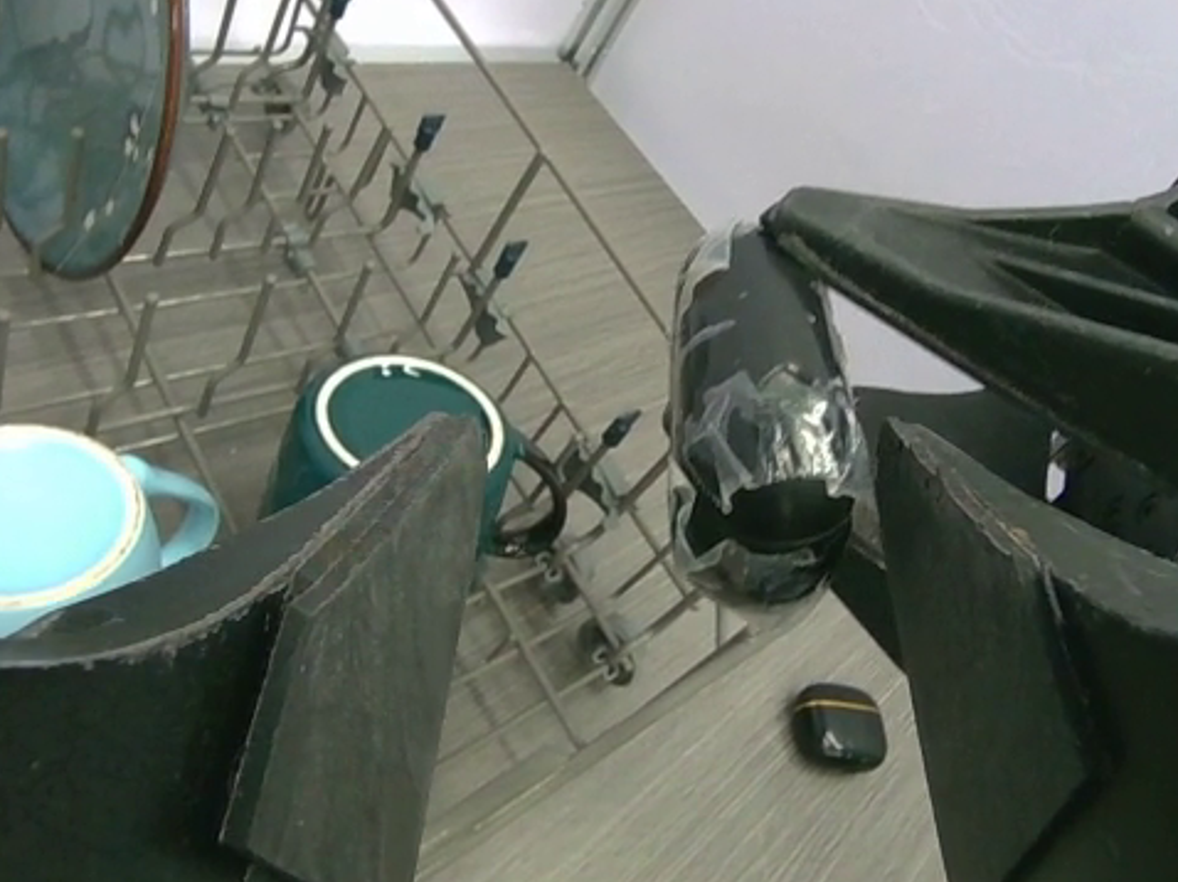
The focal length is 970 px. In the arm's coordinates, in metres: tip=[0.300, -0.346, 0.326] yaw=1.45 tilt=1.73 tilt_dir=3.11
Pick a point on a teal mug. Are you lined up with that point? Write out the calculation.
Teal mug: pixel (33, 521)
Spot straight below the gripper: (677, 448)
Error right in the image ≈ -0.100 m
Error up in the image ≈ 0.054 m (measured parallel to the ground, though from here the point appears below the landing spot)
Image right, in the arm's axes = (cos(yaw), sin(yaw)) = (cos(1.45), sin(1.45)) = (0.121, 0.993)
Image up, in the arm's axes = (-sin(yaw), cos(yaw)) = (-0.993, 0.121)
Move = error right × image right + error up × image up = -0.100 × (0.121, 0.993) + 0.054 × (-0.993, 0.121) = (-0.066, -0.093) m
New position = tip + move = (0.300, -0.346) + (-0.066, -0.093) = (0.234, -0.439) m
Length of the move = √((-0.066)² + (-0.093)²) = 0.114 m
Lined up (within 0.02 m)? 0.114 ≥ 0.02, so no
